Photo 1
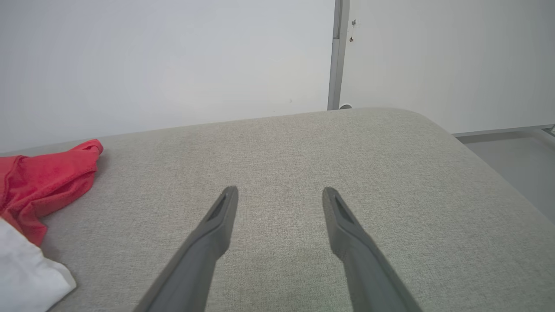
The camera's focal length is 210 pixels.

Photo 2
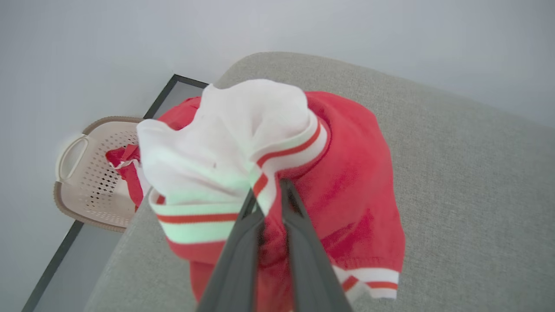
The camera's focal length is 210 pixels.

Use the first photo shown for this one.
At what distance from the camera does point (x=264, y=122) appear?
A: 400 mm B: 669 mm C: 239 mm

A

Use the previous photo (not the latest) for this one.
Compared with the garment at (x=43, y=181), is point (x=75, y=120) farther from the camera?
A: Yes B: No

A

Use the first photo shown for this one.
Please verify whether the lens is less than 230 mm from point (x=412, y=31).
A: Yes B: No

B

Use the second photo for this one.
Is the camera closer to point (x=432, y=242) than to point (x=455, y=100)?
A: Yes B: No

A

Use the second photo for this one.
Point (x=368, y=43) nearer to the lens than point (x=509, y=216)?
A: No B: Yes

A

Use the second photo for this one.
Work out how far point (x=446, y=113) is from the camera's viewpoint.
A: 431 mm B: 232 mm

B

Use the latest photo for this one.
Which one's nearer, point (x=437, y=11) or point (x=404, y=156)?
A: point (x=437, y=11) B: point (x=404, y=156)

B

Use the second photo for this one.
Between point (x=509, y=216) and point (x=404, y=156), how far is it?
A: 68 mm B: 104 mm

B

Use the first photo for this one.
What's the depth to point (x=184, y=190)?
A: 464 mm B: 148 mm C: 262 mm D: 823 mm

C

